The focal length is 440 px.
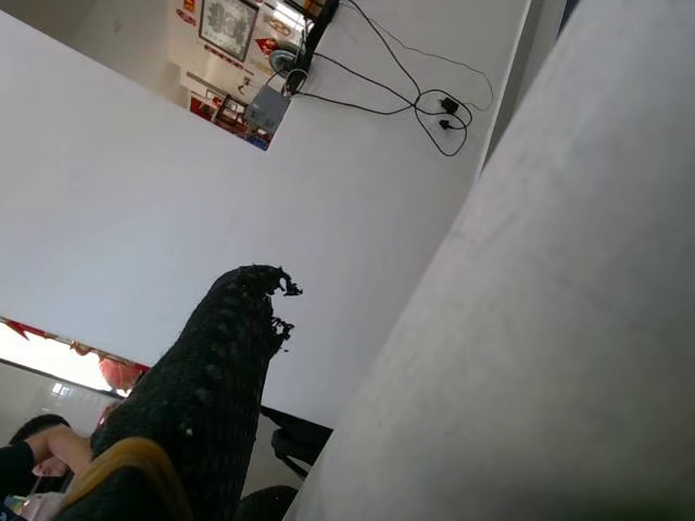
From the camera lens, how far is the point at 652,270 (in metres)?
0.068

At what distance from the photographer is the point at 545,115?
0.257ft

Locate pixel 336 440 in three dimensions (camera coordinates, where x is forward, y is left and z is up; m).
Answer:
(0.084, 0.002, -0.035)

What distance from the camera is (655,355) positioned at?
0.221ft

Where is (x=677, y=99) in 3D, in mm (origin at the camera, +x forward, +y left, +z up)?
(67, -50, 24)

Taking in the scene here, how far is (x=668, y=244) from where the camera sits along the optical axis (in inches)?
2.66

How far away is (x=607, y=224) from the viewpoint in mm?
70

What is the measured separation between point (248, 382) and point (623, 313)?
61mm

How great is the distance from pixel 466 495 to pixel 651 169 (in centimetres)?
5.9

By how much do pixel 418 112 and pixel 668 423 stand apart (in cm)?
125.5

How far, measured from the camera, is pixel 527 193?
0.250 feet

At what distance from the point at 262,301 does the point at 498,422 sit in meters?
0.048

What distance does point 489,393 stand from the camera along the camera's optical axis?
72mm

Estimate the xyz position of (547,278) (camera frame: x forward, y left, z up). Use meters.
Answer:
(0.073, -0.033, -0.004)

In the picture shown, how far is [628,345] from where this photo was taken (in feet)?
0.223

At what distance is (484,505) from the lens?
6.9 cm
